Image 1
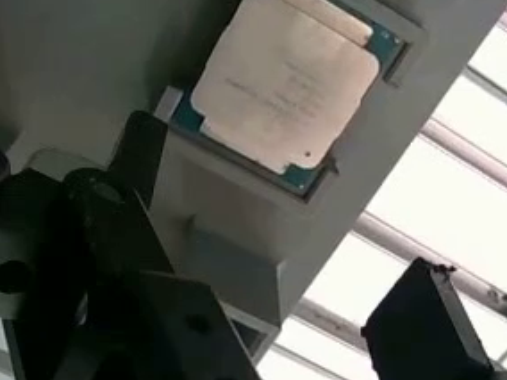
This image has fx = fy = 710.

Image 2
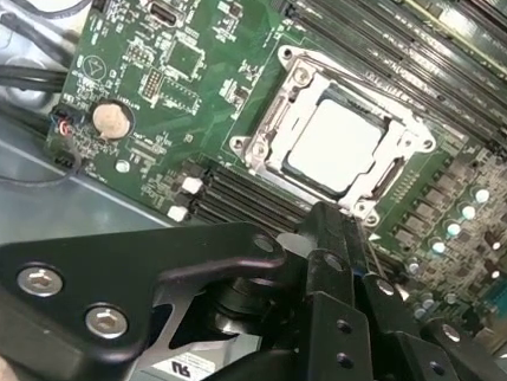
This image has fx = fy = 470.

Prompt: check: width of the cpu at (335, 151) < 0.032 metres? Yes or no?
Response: No.

